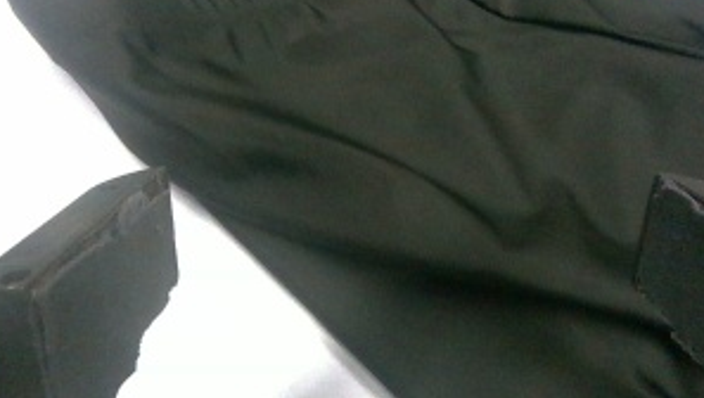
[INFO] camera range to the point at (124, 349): 0.077 metres.
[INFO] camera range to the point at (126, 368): 0.077 metres.
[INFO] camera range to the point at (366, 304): 0.155 metres.
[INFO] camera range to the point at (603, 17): 0.230 metres.
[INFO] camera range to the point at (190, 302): 0.149 metres.
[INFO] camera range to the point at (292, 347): 0.149 metres.
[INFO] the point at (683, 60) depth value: 0.221 metres.
